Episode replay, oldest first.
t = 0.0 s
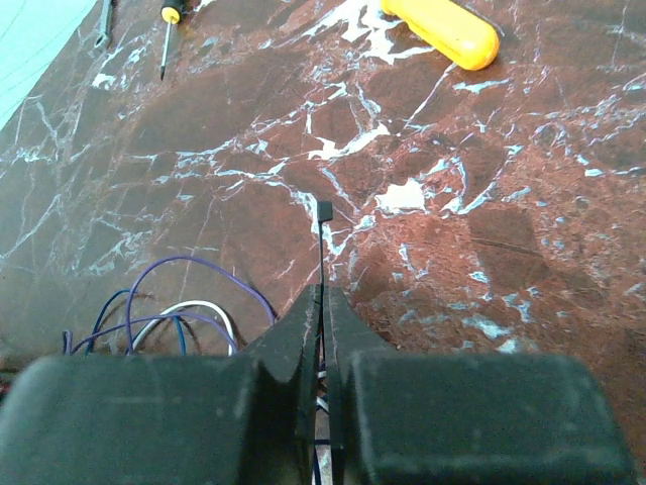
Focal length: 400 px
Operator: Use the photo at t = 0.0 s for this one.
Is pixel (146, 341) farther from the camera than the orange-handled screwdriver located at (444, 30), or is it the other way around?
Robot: Pixel (146, 341).
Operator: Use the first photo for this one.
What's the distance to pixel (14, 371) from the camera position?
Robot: 10.4 inches.
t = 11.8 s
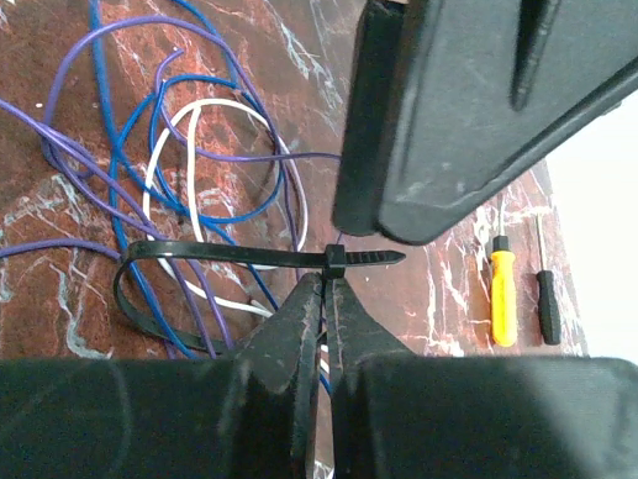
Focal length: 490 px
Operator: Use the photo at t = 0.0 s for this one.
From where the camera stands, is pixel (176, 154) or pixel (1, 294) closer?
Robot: Pixel (176, 154).
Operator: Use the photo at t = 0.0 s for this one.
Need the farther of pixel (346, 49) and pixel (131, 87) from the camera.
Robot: Pixel (131, 87).
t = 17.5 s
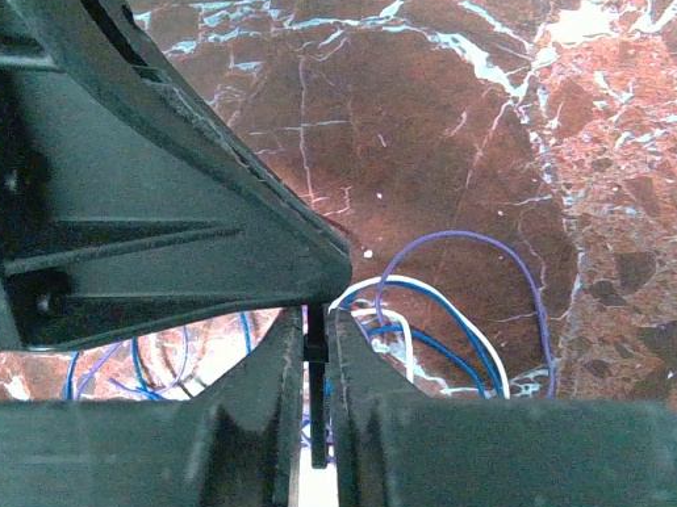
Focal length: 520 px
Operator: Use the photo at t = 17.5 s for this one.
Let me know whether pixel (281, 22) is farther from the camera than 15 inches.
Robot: No.
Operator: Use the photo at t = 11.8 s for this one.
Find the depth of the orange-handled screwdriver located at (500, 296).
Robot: 14.3 inches.
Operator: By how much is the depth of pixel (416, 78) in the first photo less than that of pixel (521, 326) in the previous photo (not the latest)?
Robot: 9.1 inches.
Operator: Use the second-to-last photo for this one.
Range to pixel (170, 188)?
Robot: 6.5 inches.
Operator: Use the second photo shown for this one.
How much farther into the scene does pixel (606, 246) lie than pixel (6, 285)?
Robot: 19.2 inches.
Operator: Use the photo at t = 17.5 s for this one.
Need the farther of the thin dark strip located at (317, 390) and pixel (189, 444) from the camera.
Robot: The thin dark strip located at (317, 390).
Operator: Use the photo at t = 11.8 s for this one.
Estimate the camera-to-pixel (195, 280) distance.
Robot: 6.5 inches.
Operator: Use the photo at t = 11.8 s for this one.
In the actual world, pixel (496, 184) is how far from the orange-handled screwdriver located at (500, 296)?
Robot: 11.6 inches.
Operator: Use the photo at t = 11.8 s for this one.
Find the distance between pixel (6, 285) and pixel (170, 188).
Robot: 2.4 inches.
